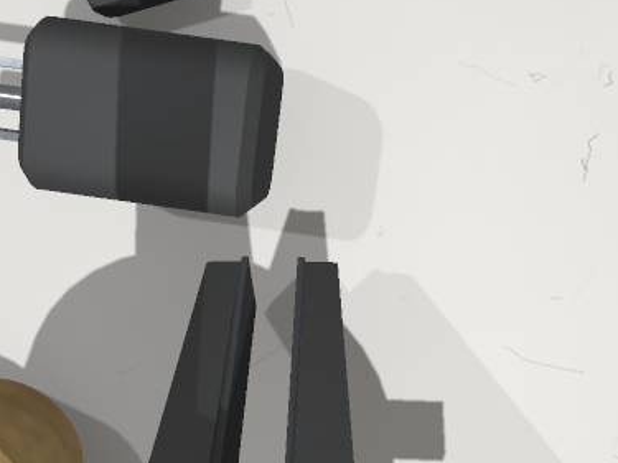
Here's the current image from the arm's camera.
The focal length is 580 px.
Roughly how far is point column 172, row 37 from the charger near column 139, row 114 in the actual scene? Answer: Straight line: 1.4 cm.
Is point column 356, row 182 nearer to the point the photo was taken from than point column 172, row 37? True or false? Answer: False.
camera to the charger near column 139, row 114 longer than camera to point column 15, row 12? True or false? Answer: False.
